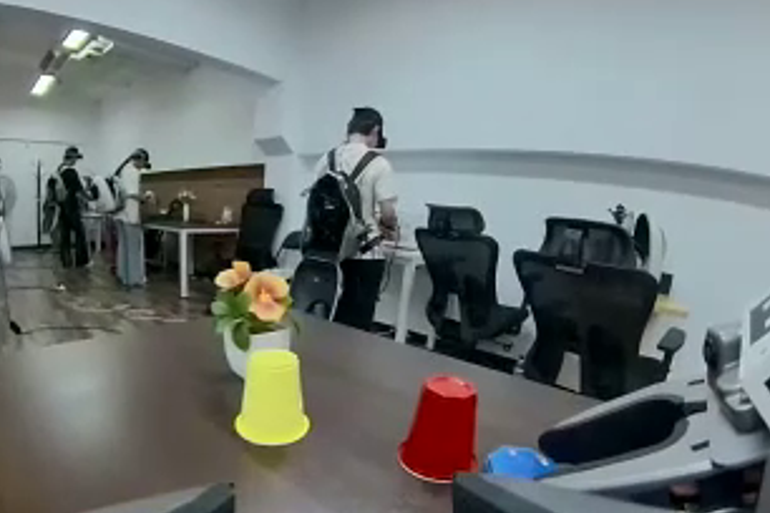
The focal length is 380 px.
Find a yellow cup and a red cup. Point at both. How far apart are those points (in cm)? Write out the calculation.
Yellow cup: at (273, 418), depth ≈ 35.1 cm
Red cup: at (441, 448), depth ≈ 30.9 cm
Gap in the image plane ≈ 15.2 cm
Depth gap = 35.1 - 30.9 = 4.2 cm
Straight-line distance = sqrt(gap in the image plane^2 + depth gap^2) = sqrt(15.2^2 + 4.2^2) = 15.8 cm
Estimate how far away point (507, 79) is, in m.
2.111
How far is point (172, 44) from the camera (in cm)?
229.6
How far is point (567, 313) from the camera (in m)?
1.267
